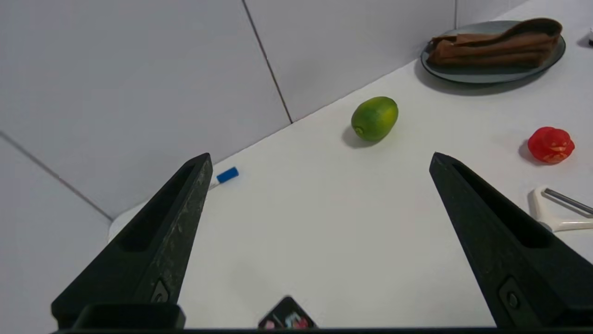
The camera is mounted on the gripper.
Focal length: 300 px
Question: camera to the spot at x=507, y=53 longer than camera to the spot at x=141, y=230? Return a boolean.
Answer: true

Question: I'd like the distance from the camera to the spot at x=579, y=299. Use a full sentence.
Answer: The camera's distance to the spot at x=579, y=299 comes out to 2.4 in.

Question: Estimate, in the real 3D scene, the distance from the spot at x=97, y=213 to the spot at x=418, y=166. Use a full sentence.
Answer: Between the spot at x=97, y=213 and the spot at x=418, y=166, the distance is 22.5 in.

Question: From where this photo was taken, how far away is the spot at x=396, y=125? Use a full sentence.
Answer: The depth of the spot at x=396, y=125 is 20.2 in.

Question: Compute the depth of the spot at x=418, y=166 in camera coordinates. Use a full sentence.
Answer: From where the picture was taken, the spot at x=418, y=166 is about 17.3 in away.

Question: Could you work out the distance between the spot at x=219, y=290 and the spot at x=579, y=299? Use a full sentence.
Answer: The estimated distance from the spot at x=579, y=299 to the spot at x=219, y=290 is 15.9 in.

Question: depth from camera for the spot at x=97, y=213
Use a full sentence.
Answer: The depth of the spot at x=97, y=213 is 21.9 in.

